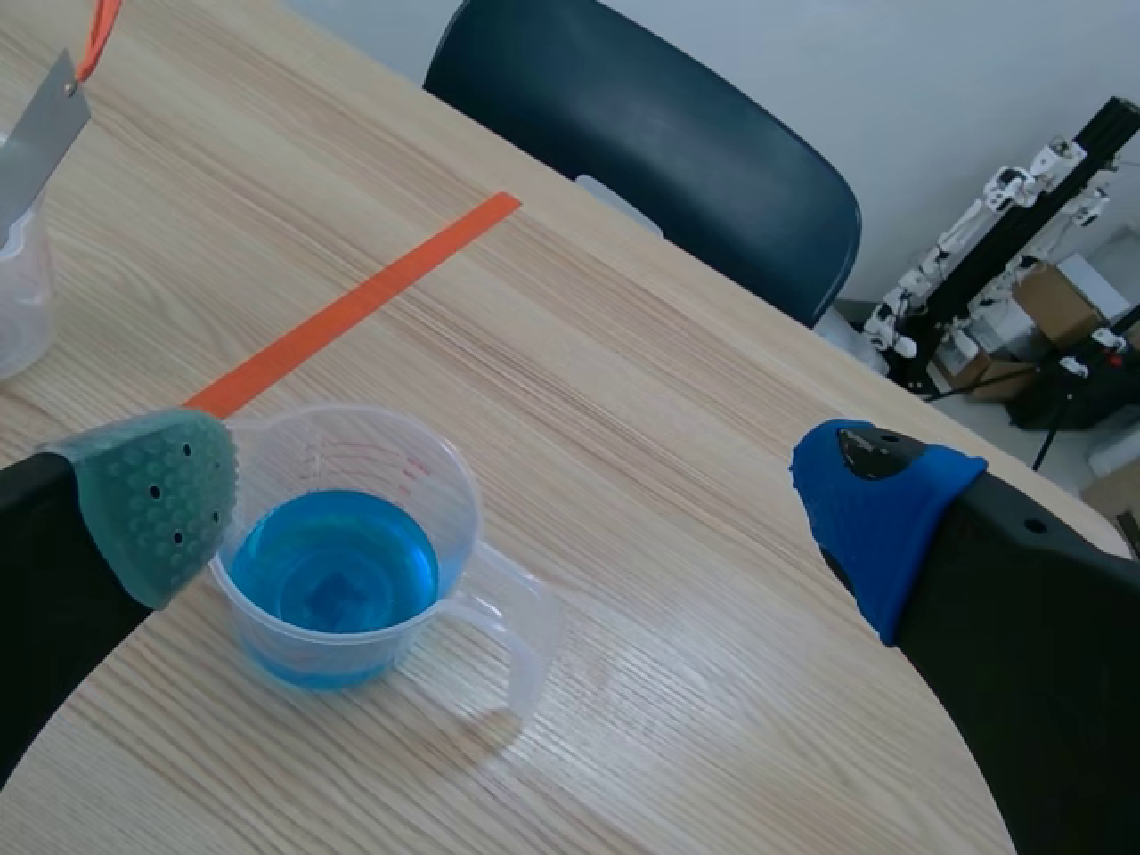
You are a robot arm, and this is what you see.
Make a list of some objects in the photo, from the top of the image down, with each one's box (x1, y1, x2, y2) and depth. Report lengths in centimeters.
- dark blue chair: [426, 0, 860, 324], 62.0 cm
- gray metal plate: [0, 52, 91, 246], 25.7 cm
- orange tape strip: [183, 192, 520, 419], 33.8 cm
- clear plastic container: [0, 198, 55, 379], 27.8 cm
- cardboard box: [933, 347, 1035, 401], 187.5 cm
- clear plastic measuring cup: [210, 404, 563, 718], 27.4 cm

